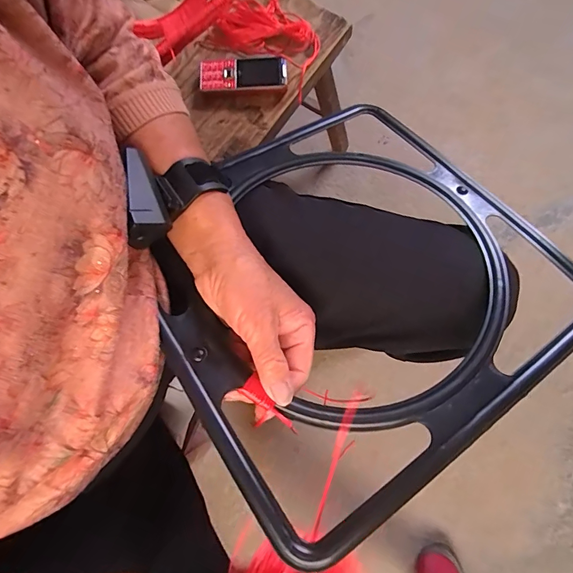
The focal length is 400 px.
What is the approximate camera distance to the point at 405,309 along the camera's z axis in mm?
345

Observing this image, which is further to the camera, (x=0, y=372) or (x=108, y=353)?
(x=108, y=353)

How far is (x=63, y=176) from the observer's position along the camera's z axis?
0.218 m

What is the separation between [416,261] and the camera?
0.359 metres

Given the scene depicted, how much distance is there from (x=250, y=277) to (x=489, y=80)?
3.299ft

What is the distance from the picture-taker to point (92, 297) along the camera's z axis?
0.254m

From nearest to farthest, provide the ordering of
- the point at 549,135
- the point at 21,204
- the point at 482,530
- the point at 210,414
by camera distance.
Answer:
1. the point at 21,204
2. the point at 210,414
3. the point at 482,530
4. the point at 549,135

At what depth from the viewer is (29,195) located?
0.205 m

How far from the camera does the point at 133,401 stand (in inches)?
11.47

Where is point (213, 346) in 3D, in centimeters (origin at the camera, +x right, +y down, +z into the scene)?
(-5.5, 4.6, 31.3)

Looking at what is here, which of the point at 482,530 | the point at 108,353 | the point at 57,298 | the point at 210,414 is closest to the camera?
the point at 57,298

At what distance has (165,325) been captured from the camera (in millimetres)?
315

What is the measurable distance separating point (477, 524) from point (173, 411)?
628mm

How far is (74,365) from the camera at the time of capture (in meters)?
0.262

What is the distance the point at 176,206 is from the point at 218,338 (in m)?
0.107

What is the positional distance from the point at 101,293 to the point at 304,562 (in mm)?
208

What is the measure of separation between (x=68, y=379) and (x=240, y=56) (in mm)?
558

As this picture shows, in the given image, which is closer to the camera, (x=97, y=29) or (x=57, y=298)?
(x=57, y=298)

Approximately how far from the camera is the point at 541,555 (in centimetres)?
71.6

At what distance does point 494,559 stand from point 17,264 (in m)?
0.863

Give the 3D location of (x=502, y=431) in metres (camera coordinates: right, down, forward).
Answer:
(0.438, 0.292, 0.798)

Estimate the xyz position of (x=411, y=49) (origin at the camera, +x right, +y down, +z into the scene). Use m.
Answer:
(0.329, -0.624, 1.007)

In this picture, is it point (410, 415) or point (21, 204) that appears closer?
point (21, 204)
